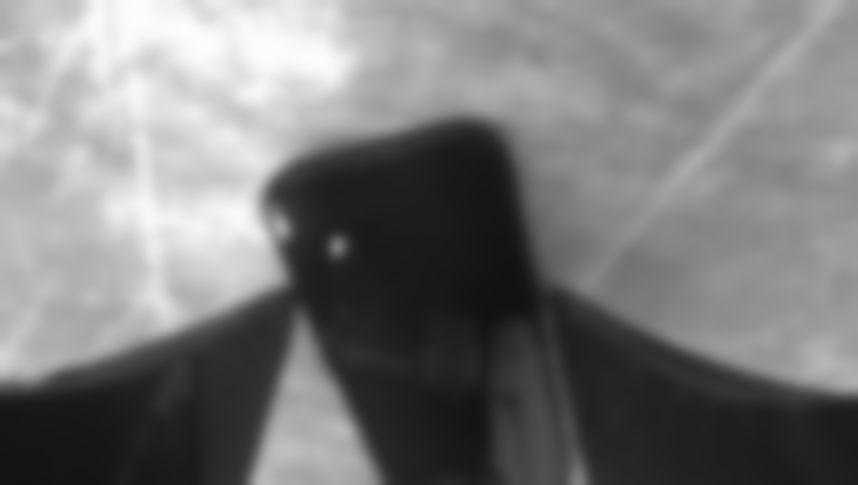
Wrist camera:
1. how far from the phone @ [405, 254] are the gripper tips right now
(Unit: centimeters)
1.7 cm away.
